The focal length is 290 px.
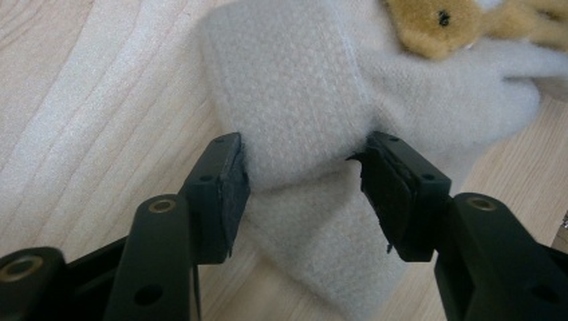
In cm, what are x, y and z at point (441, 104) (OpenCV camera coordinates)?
(6.3, -2.2, 11.6)

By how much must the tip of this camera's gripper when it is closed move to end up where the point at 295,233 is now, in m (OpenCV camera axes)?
(-0.005, 0.028, 0.006)

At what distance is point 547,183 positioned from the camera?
0.531ft

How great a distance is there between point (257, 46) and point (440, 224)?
0.265 ft

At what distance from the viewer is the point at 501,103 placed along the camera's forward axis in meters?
0.128

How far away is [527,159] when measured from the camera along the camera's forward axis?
16.0 cm

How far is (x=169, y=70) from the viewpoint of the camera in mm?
119

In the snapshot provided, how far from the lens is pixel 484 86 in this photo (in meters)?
0.125

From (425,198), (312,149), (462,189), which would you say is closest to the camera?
(425,198)

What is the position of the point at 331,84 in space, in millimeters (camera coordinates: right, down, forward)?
(16, -26, 99)

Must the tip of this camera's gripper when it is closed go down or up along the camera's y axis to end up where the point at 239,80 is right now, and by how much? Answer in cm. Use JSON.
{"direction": "up", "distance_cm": 3.0}

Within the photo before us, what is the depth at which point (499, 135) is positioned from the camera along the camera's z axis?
0.428ft

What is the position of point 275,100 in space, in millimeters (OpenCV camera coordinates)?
(-3, -21, 100)

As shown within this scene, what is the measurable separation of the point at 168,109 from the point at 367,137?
0.079 meters

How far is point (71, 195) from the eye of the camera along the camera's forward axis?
10.8cm

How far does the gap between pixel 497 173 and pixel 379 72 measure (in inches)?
3.88

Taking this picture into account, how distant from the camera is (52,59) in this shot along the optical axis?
0.109m

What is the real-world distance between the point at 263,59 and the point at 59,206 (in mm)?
93

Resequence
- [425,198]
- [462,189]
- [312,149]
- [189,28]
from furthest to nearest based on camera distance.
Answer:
[462,189] > [189,28] > [312,149] > [425,198]

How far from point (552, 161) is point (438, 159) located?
8.8cm

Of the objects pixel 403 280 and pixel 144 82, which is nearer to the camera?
pixel 144 82

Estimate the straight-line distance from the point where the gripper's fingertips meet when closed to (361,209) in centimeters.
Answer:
2.7

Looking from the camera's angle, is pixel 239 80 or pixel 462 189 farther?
pixel 462 189

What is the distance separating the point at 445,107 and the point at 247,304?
11.5cm

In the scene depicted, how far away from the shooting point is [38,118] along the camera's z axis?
0.351 feet

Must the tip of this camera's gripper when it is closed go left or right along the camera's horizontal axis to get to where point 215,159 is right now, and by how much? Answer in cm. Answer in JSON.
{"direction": "left", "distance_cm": 3.0}
